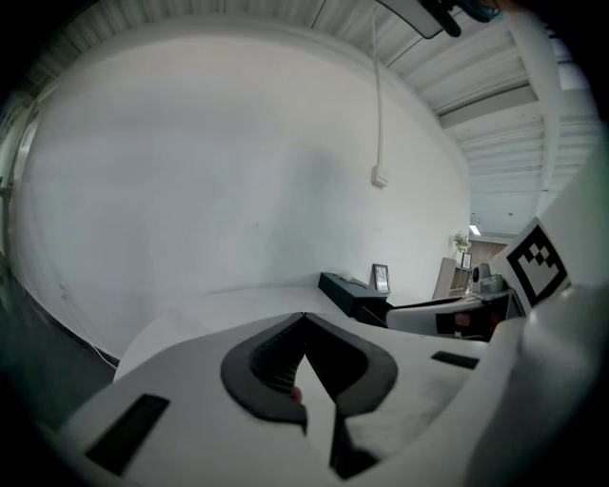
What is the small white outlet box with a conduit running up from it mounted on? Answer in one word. Wall
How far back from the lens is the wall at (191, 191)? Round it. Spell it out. Fifteen inches
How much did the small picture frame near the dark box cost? Can't tell from the photo.
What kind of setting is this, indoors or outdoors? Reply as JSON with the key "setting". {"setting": "indoors"}
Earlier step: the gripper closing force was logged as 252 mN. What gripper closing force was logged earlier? The logged gripper closing force was 252 mN.
